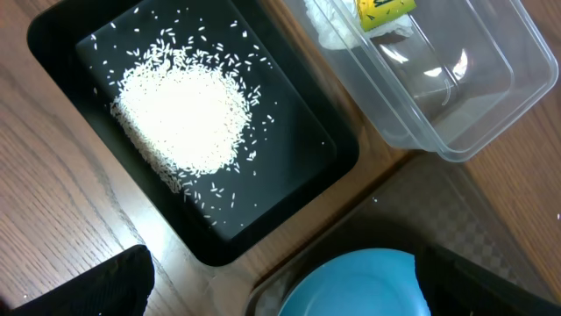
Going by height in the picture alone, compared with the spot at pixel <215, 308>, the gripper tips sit higher.
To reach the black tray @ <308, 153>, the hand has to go right.
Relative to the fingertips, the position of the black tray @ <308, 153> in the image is higher.
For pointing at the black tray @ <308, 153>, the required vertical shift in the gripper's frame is down.
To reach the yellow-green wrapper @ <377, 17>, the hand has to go right.
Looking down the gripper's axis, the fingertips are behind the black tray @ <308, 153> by 20.9 cm.
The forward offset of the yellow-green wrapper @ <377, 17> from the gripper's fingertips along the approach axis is 23.7 cm.
